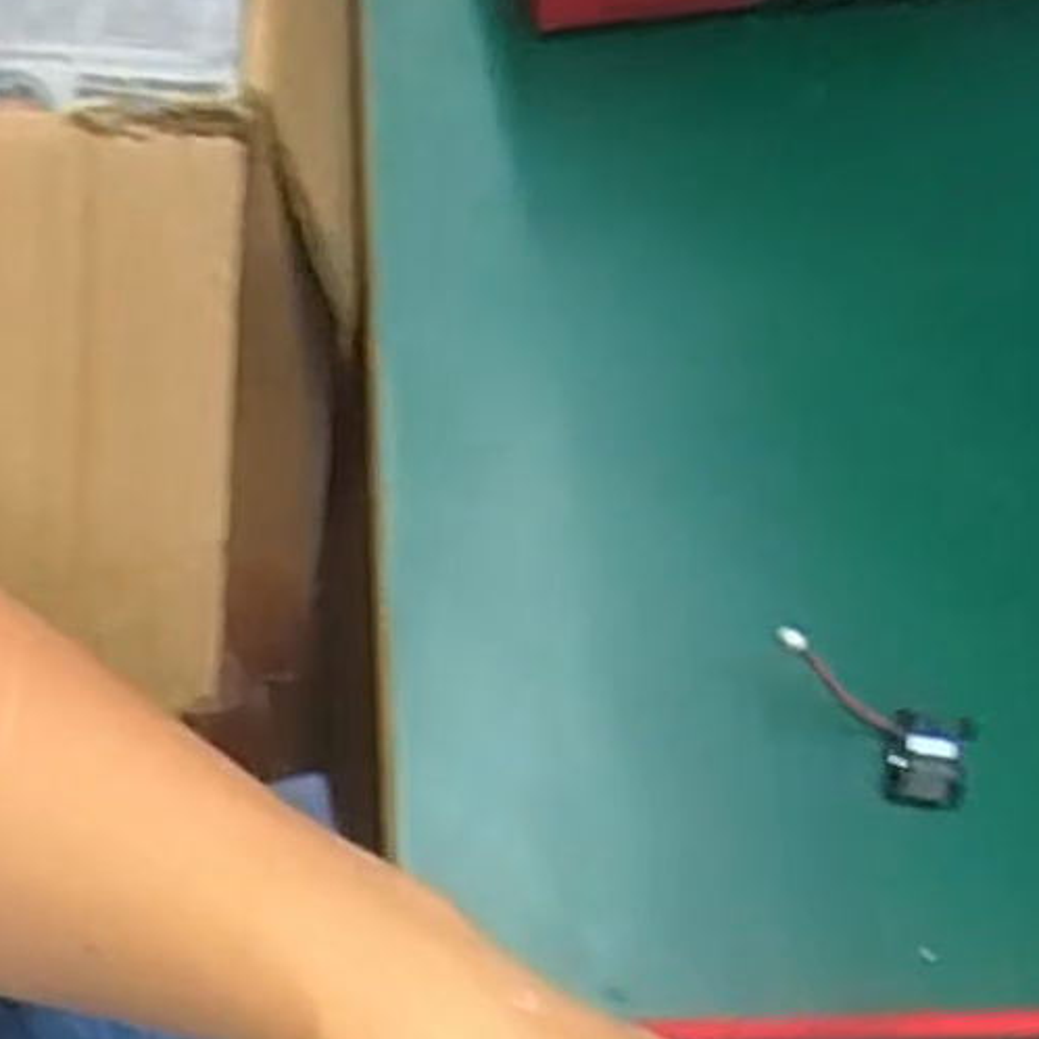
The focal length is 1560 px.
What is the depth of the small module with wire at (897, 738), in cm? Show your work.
Edge pixels: (775, 638), (970, 748)
Physical size ≈ 6.0 cm
Size in the image = sqrt((970 - 775)^2 + (748 - 638)^2) = 224 px
Depth = focal length * physical size / size in the image = 1560 * 6.0 / 224 = 41.8 cm
